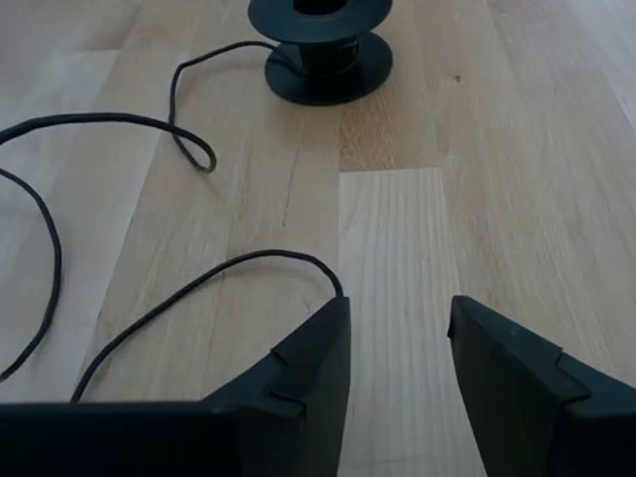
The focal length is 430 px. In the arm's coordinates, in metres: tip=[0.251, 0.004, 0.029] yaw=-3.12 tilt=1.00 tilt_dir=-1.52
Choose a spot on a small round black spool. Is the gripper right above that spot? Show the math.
Small round black spool: at (331, 45)
Where the gripper would land: (398, 365)
Error right in the picture ≈ -0.022 m
Error up in the picture ≈ 0.126 m
Picture right, in the arm's axes = (cos(yaw), sin(yaw)) = (cos(-3.12), sin(-3.12)) = (-1.000, -0.022)
Picture up, in the arm's axes = (-sin(yaw), cos(yaw)) = (0.022, -1.000)
Move = error right × picture right + error up × picture up = -0.022 × (-1.000, -0.022) + 0.126 × (0.022, -1.000) = (0.025, -0.126) m
Target = tip + move = (0.251, 0.004) + (0.025, -0.126) = (0.276, -0.122) m
Distance to move = √(0.025² + (-0.126)²) = 0.128 m
Lined up (within 0.02 m)? 0.128 ≥ 0.02, so no
